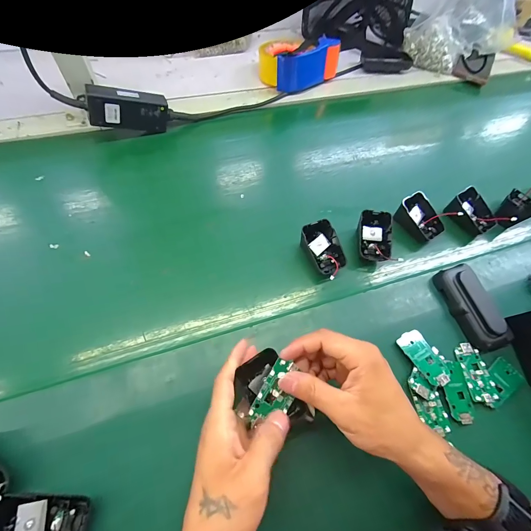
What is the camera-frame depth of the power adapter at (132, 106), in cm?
46.1
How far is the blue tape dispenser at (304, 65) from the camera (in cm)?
57.4
